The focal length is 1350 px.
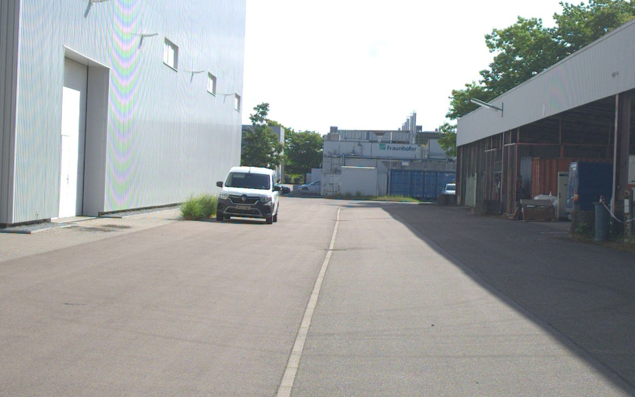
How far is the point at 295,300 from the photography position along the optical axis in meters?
16.8

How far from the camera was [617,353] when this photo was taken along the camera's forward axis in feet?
38.4

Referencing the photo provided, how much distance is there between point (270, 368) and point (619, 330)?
14.0 ft

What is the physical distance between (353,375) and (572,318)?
4.85m

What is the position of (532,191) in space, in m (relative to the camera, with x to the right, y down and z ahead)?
(9.80, -0.32, 61.31)

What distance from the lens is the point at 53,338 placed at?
456 inches

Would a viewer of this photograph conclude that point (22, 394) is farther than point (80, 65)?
No

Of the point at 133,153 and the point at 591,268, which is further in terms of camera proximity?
the point at 133,153

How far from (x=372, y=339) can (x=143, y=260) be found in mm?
9284

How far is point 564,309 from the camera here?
15972 mm

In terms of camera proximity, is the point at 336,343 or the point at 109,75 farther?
the point at 109,75

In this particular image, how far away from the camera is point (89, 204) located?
129 feet

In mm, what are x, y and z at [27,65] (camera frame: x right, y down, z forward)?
(-6221, -2837, 28920)

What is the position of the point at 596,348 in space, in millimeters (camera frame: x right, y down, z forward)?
(2505, 1335, 12042)

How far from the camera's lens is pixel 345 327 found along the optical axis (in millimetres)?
13962

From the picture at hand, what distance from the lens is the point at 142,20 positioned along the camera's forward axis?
4318 centimetres

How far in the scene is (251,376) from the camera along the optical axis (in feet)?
33.8

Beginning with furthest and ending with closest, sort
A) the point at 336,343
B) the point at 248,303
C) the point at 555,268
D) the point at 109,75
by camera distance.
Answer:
the point at 109,75 → the point at 555,268 → the point at 248,303 → the point at 336,343

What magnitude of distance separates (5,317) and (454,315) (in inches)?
200

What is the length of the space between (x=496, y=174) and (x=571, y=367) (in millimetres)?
62894

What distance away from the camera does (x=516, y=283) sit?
20.3 metres

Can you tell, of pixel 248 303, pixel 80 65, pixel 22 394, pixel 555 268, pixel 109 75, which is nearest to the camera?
pixel 22 394

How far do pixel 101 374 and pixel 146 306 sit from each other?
15.7ft
